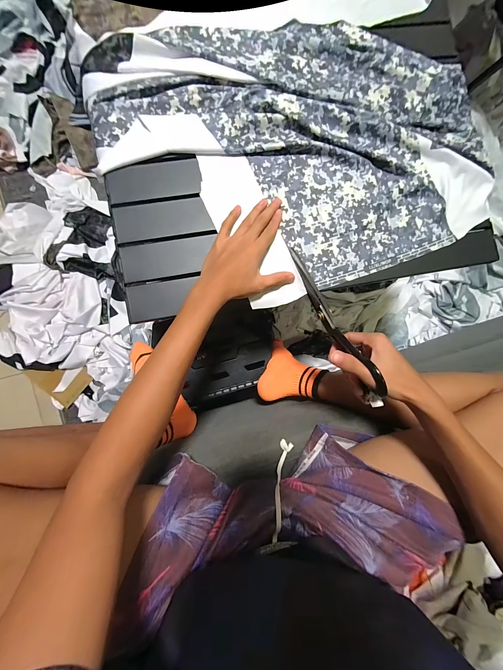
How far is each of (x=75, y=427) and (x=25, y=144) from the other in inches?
35.66

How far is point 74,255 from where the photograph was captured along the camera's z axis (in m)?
0.711

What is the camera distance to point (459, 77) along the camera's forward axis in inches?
16.48

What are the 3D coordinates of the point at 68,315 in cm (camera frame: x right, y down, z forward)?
(-51.3, -5.4, 70.8)

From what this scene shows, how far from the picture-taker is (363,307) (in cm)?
81.9

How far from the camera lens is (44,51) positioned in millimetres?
728

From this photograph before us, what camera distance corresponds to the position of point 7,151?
73.7 centimetres

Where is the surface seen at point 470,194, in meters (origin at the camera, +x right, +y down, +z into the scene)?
(0.353, -0.227, 0.417)

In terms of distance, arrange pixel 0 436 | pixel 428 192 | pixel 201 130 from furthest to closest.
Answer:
pixel 428 192, pixel 201 130, pixel 0 436

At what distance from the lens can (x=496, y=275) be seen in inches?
32.86

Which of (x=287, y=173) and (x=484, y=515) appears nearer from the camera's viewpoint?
(x=484, y=515)

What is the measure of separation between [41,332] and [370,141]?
2.940 feet

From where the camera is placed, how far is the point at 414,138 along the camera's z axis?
1.315 feet

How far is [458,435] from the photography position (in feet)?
0.947

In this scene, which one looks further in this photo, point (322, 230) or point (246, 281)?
point (322, 230)

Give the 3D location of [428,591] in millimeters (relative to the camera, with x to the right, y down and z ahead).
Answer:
(266, 387, 390)

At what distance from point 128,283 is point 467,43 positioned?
50.43 inches

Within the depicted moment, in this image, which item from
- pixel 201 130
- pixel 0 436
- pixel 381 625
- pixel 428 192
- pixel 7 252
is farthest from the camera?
pixel 7 252

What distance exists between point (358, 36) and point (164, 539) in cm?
77.2

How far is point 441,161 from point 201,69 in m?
0.391

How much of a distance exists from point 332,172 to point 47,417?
3.215 ft

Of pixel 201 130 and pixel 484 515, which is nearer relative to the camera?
pixel 484 515

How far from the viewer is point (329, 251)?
0.395 m
